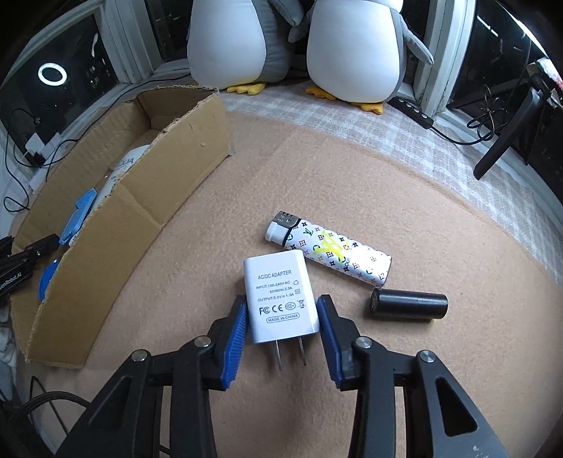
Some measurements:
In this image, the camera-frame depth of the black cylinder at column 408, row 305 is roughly 10.9 cm.
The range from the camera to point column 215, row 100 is 13.1 cm.
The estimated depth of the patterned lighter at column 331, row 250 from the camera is 13.0 cm.
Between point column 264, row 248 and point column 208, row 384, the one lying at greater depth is point column 264, row 248.
